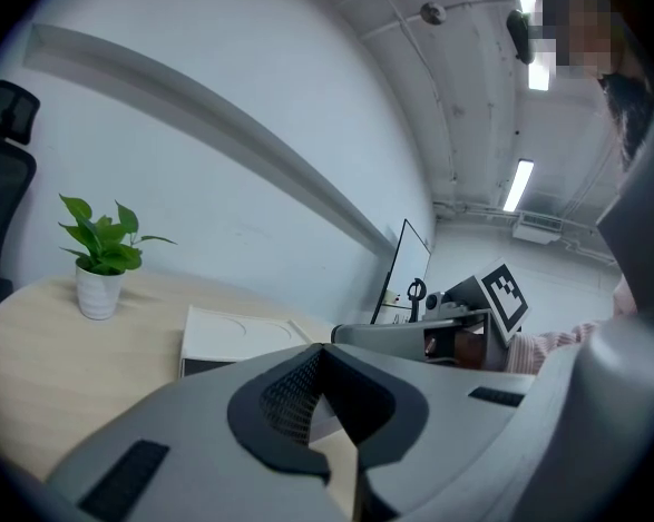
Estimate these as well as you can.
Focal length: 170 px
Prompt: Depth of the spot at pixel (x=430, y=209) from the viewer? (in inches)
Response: 120.2in

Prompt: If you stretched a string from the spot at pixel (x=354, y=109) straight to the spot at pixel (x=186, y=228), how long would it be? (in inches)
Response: 53.3in

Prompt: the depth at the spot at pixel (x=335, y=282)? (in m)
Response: 1.457m

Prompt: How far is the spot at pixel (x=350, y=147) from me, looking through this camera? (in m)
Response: 1.044m

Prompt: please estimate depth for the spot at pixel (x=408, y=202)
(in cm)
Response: 202.3cm

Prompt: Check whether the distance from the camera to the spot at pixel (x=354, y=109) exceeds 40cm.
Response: yes

